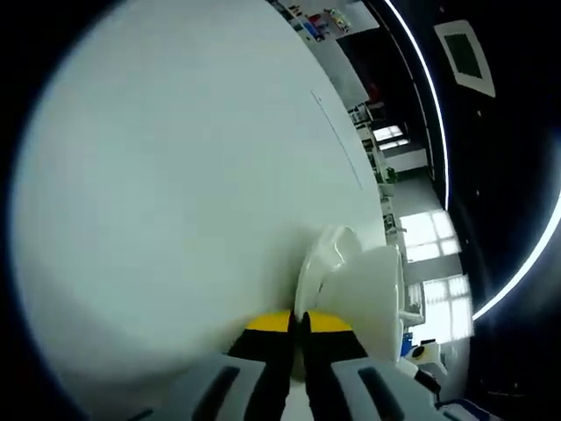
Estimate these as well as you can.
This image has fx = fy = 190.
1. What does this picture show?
A gripper with dark and yellow fingertips is at a smooth white object on a pale surface, with a bright room in the background.
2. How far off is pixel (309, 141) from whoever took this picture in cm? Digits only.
22.9
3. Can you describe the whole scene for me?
A wide, tilted view looks across a large pale work surface, with a gripper's dark and yellow fingers at a glossy white object near the bottom. Beyond it is a room with bright windows and cluttered surfaces. The ceiling is dark and crossed by glowing strips of light.
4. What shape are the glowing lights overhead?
Long, thin curved strips
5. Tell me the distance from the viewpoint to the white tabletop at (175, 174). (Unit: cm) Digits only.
7.4
